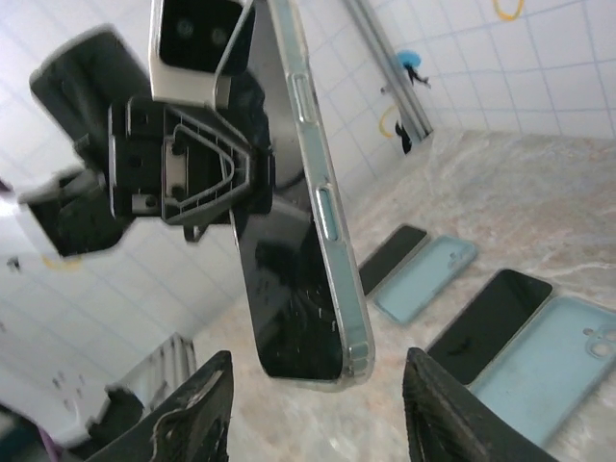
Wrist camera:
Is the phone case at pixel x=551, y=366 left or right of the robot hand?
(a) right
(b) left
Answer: (a)
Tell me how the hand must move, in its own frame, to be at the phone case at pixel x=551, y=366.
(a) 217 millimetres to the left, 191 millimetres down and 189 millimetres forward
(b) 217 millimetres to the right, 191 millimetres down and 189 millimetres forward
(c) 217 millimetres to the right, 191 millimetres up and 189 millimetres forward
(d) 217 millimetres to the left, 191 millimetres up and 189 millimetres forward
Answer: (b)
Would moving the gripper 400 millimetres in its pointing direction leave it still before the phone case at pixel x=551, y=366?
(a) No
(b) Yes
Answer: (a)
